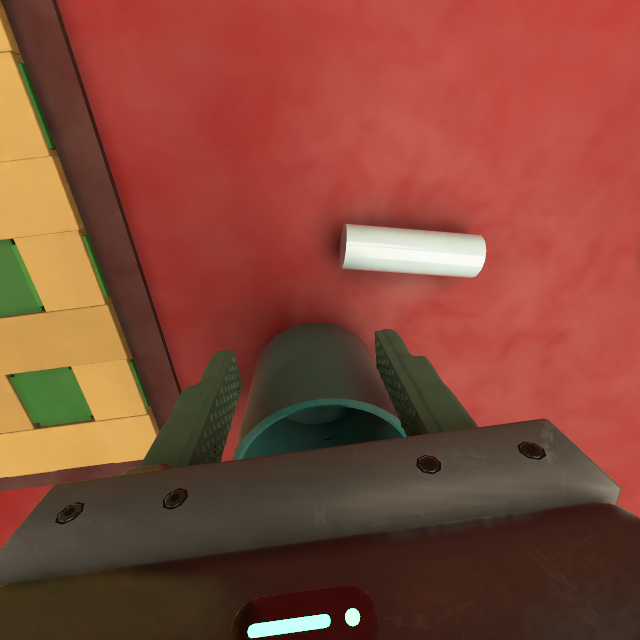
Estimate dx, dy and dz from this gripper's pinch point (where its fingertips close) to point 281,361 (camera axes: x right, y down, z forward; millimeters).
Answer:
(-15, 4, 20)

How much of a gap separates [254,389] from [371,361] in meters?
0.069

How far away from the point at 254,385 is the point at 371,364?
0.219ft

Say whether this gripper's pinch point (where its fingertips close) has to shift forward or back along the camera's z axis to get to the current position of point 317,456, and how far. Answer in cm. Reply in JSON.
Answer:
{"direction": "back", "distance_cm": 9.1}

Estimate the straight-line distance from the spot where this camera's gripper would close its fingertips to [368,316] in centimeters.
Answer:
7.9

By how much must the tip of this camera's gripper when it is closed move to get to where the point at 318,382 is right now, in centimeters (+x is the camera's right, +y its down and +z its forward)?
(0.6, 1.0, -1.0)

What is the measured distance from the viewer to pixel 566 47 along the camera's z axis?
178 millimetres

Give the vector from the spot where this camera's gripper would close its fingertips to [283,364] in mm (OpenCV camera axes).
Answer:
(-13, 5, 15)

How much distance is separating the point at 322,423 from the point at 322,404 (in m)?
0.118

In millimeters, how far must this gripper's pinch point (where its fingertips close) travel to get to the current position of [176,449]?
77

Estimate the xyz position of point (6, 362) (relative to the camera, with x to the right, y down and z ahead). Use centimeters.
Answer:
(-19.6, 2.7, 21.0)

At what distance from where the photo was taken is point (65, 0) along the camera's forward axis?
159 millimetres

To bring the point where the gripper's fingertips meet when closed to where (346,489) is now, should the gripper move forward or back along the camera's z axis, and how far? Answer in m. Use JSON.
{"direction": "back", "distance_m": 0.099}

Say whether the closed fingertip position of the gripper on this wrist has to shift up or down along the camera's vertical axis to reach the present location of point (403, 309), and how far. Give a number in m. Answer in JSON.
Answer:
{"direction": "up", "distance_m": 0.026}

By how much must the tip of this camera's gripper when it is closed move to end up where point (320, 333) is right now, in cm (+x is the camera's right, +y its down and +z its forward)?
(0.7, -1.0, 4.1)

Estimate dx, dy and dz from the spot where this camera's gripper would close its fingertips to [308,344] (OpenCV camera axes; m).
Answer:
(0.000, -0.005, 0.028)

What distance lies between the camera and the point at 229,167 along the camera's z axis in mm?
190

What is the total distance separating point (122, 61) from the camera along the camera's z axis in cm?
16.9

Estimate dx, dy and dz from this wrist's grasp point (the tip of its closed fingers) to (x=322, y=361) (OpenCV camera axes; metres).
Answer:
(0.008, 0.003, 0.008)

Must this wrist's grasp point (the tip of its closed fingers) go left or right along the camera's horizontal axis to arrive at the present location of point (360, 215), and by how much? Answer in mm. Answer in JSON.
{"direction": "right", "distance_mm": 31}
